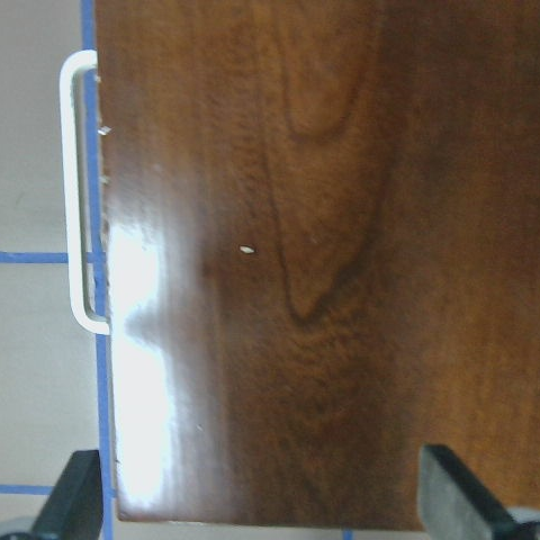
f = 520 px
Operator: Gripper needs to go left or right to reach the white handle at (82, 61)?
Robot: left
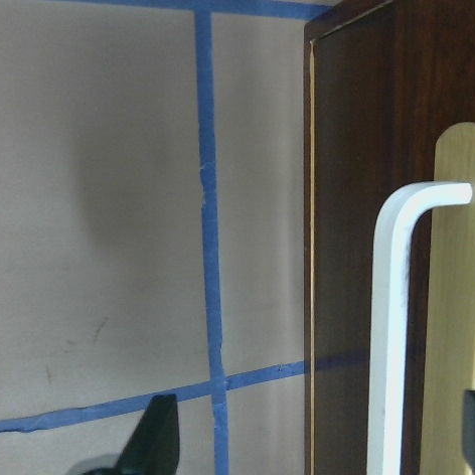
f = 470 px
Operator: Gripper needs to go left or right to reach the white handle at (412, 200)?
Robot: right
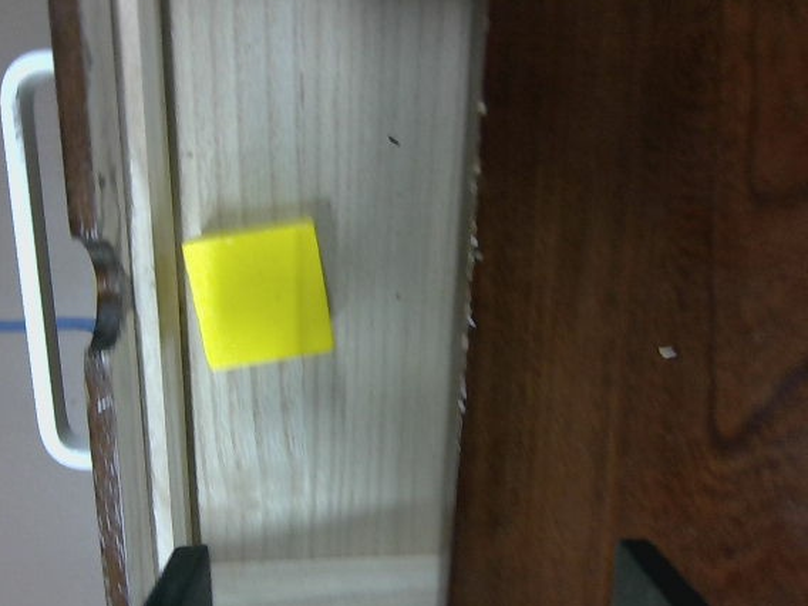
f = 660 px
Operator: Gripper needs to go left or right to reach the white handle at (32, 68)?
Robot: left
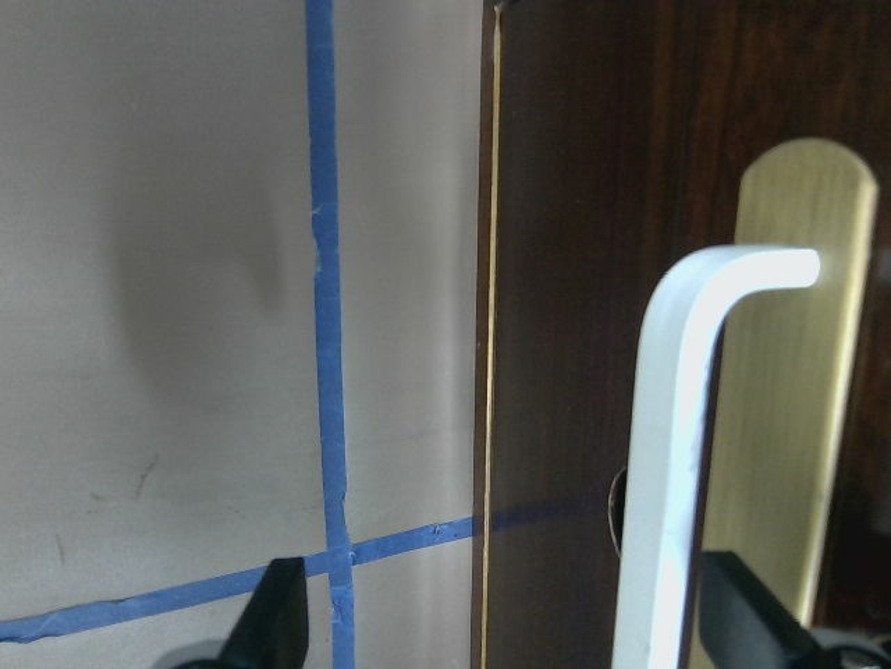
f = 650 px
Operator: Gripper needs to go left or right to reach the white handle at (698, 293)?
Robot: right
